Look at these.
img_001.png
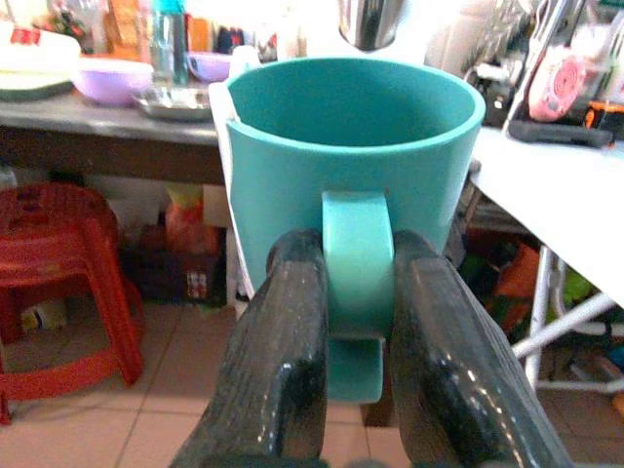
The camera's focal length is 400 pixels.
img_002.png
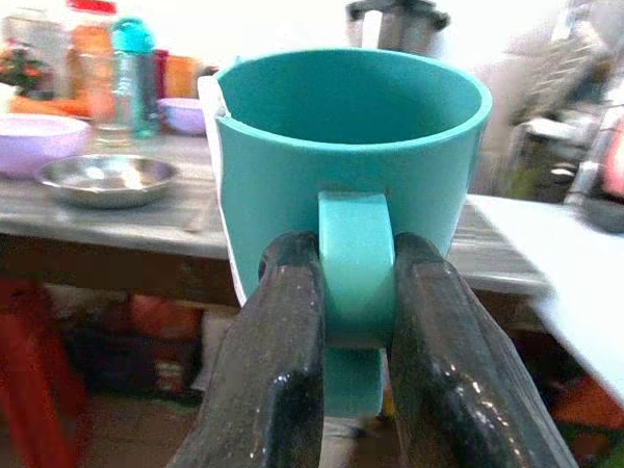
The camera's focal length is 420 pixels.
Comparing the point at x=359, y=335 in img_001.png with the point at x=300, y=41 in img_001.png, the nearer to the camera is the point at x=359, y=335 in img_001.png.
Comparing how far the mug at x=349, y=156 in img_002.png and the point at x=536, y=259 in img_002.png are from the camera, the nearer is the mug at x=349, y=156 in img_002.png.
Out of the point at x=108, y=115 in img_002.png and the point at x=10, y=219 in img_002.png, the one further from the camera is the point at x=108, y=115 in img_002.png.
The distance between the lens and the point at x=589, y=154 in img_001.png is 81 cm.
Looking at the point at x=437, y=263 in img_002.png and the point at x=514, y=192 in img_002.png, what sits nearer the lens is the point at x=437, y=263 in img_002.png.
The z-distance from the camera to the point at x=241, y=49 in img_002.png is 105 cm.
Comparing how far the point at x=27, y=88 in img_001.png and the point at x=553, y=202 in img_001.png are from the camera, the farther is the point at x=27, y=88 in img_001.png.
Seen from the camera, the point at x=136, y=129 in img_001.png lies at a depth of 62 cm.
